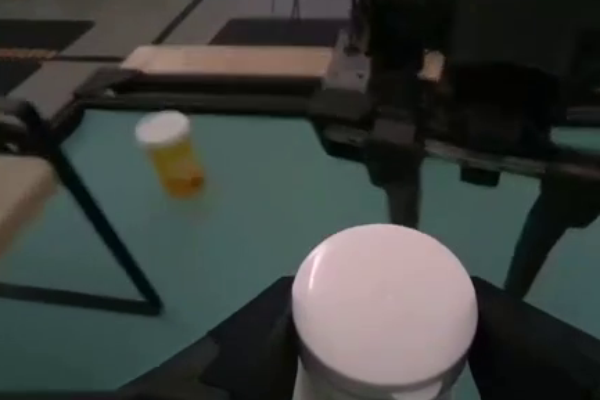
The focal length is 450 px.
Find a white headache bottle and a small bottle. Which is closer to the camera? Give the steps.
White headache bottle: at (384, 292), depth ~ 8.9 cm
Small bottle: at (165, 126), depth ~ 38.8 cm
Comparison: 8.9 < 38.8
Closer: white headache bottle
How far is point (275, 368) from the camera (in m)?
0.079
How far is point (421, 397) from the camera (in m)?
0.081
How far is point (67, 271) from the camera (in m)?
0.379
